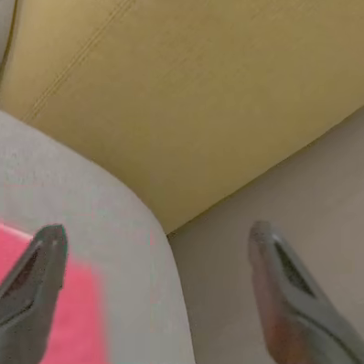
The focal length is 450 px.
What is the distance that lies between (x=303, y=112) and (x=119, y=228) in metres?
0.23

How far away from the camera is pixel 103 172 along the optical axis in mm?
434

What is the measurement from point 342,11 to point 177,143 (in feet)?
0.63

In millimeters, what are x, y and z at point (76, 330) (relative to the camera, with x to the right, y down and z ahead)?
(-66, 93, 275)

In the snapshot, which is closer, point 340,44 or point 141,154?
point 340,44

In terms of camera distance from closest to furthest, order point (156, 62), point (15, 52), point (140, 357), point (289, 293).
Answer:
point (289, 293), point (140, 357), point (156, 62), point (15, 52)

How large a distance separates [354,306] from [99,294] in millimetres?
281

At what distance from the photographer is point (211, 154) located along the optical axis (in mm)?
497

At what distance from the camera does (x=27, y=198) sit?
12.36 inches

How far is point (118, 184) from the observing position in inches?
17.10

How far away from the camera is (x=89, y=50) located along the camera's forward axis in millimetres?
406

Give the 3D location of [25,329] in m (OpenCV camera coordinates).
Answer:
(-0.028, 0.027, 0.079)

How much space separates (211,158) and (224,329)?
211 millimetres

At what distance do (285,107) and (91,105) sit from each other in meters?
0.19

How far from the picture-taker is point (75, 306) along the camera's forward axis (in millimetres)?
286

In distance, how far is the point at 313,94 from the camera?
45.9 cm

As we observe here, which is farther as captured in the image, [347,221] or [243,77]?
[347,221]

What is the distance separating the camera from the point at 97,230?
13.97 inches

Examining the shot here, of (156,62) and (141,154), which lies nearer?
(156,62)

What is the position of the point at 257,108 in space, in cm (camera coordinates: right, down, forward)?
(7.4, -7.3, 45.7)

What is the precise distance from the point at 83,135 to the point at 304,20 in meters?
0.23

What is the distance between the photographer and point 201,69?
41.1 centimetres

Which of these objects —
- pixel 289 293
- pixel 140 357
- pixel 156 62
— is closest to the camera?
pixel 289 293
